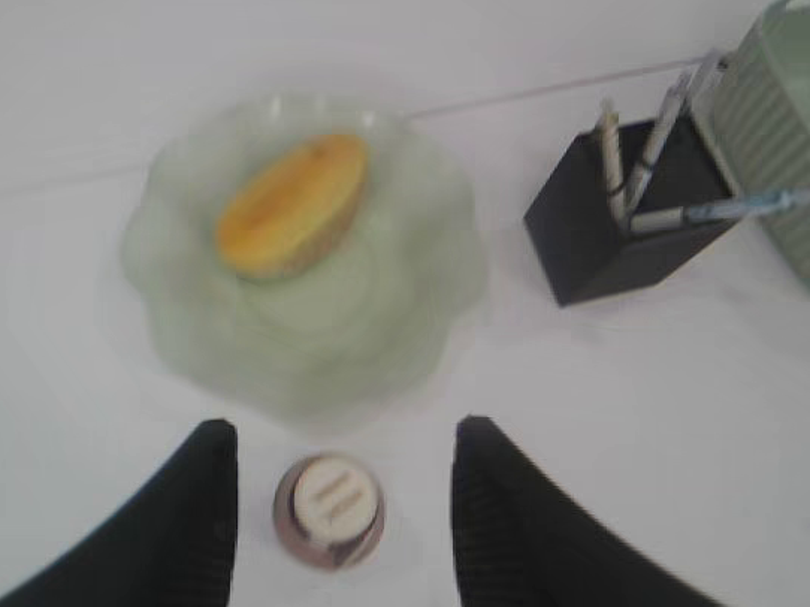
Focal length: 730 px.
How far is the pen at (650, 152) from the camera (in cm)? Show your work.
Physical size ≈ 7.6 cm
Edges: (626, 207), (687, 73)
Apparent size = sqrt((687 - 626)^2 + (207 - 73)^2) = 147 px
Depth = focal length * physical size / apparent size = 730 * 7.6 / 147 = 37.7 cm
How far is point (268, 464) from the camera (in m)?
0.446
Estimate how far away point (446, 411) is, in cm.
46.2
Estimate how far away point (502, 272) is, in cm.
49.8
